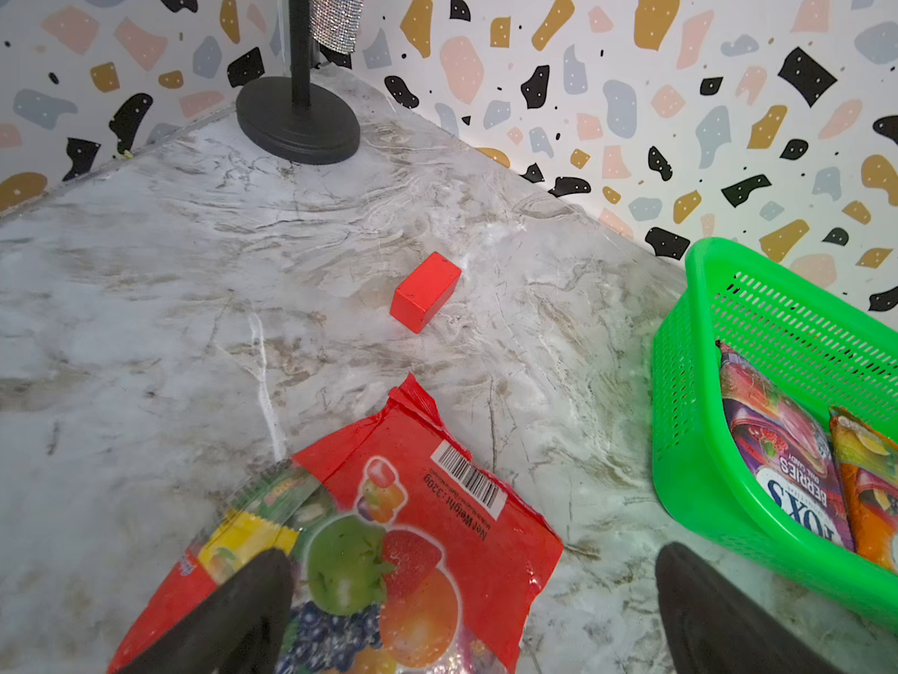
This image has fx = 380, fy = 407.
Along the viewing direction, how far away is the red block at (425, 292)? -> 0.283 meters
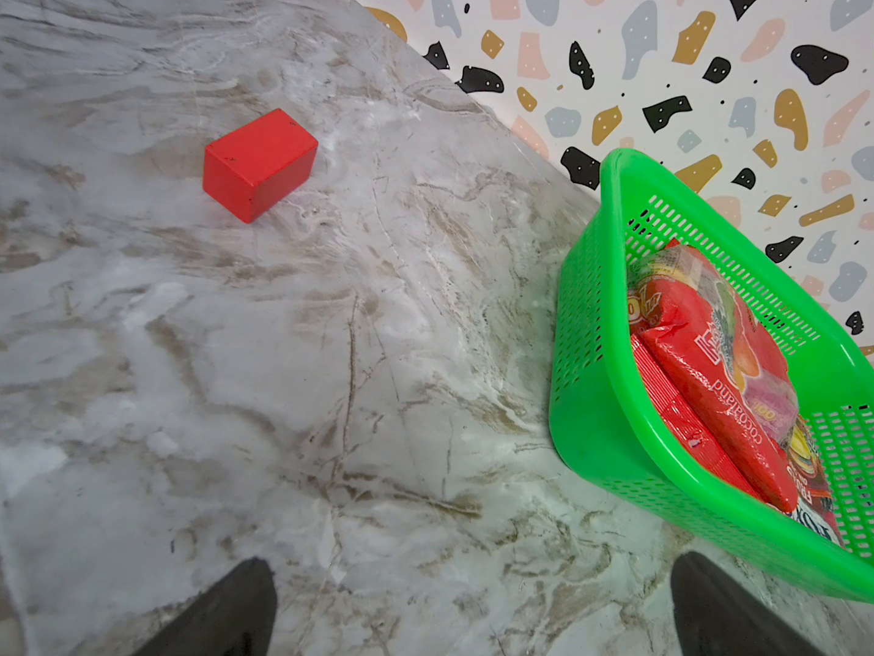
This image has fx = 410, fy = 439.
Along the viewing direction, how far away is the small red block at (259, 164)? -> 0.211 meters
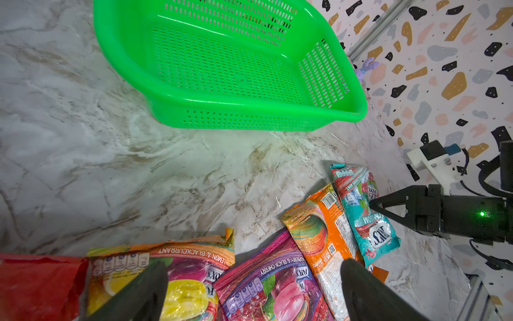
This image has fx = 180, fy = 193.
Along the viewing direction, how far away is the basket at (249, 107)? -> 0.188 meters
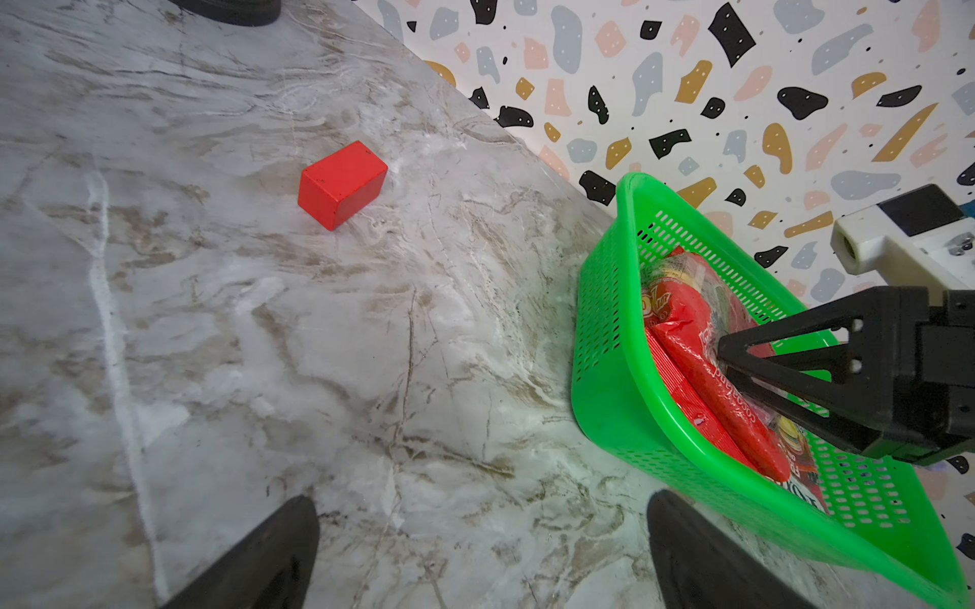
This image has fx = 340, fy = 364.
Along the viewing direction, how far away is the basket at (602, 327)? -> 0.248 meters
